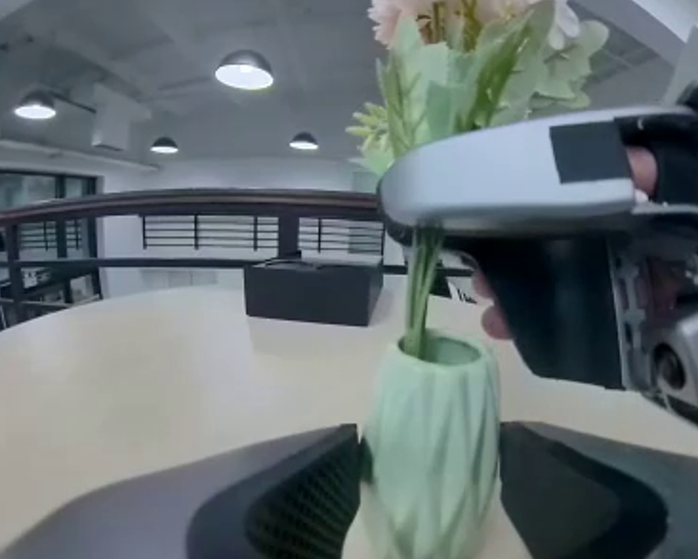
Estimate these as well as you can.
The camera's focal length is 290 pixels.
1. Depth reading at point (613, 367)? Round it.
The distance from the camera to point (613, 367) is 0.09 m.
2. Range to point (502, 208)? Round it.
The estimated depth of point (502, 208) from the camera is 0.07 m.
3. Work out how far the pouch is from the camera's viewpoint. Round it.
The camera can't see the pouch from here.
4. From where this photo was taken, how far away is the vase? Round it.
In camera coordinates, the vase has a depth of 0.07 m.
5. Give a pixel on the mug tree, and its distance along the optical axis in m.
I'd need a view that shows the mug tree, and this one doesn't.
